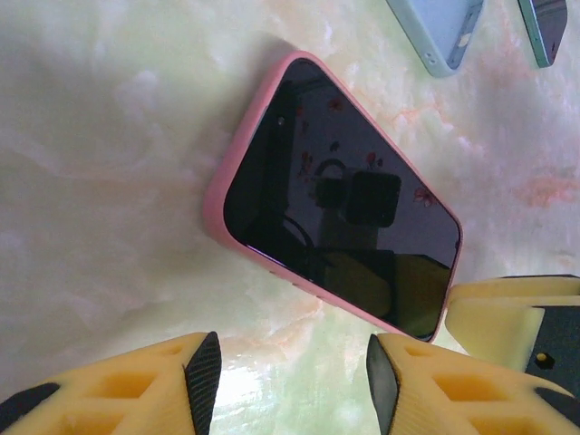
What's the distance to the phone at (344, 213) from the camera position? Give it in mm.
The depth is 139 mm.
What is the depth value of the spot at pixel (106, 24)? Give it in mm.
That's 95 mm.
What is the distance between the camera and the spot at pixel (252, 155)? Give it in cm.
The depth is 11.1 cm.
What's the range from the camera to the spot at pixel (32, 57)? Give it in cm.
Somewhere near 8.5 cm.
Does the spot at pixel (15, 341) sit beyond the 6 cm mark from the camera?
Yes.
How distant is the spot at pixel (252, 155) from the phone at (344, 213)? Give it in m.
Roughly 0.047 m.
